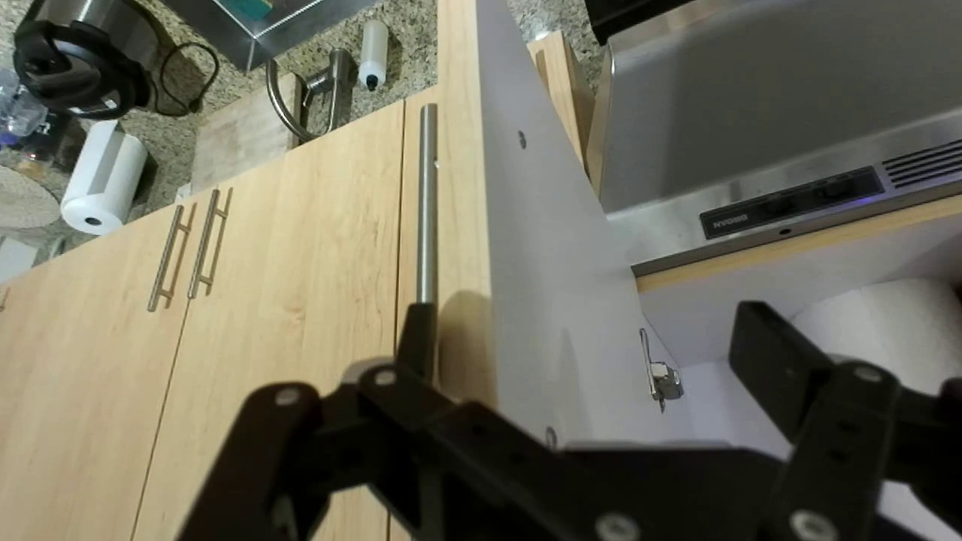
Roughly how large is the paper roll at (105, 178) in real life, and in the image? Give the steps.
Actual size ≈ 29.6 cm
Edge pixels: (85, 232), (123, 134)
Size in the image = √((123 - 85)² + (232 - 134)²) = 105 px
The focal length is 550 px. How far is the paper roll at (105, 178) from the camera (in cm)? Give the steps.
Distance = focal length · actual size / size in the image = 550 · 29.6 / 105 = 155.0 cm
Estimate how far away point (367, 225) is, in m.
0.73
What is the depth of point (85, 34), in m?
1.11
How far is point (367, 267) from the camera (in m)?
0.70
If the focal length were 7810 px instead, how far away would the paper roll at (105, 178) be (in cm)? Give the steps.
Distance = focal length · actual size / size in the image = 7810 · 29.6 / 105 = 2201.7 cm
